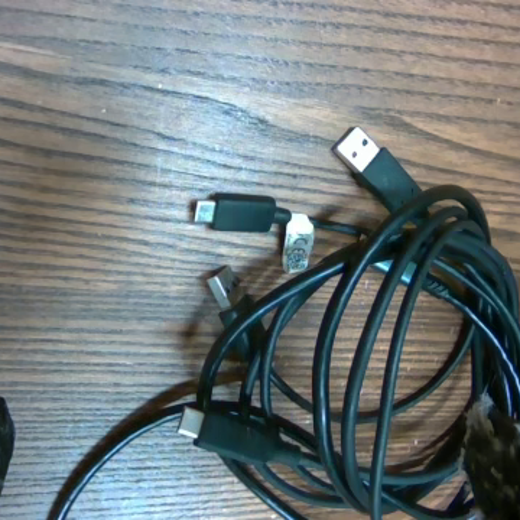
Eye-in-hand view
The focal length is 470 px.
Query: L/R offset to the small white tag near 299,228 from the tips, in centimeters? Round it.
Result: Roughly 2 cm to the right for the small white tag near 299,228.
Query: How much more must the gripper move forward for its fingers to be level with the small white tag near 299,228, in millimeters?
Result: Around 83 mm to go.
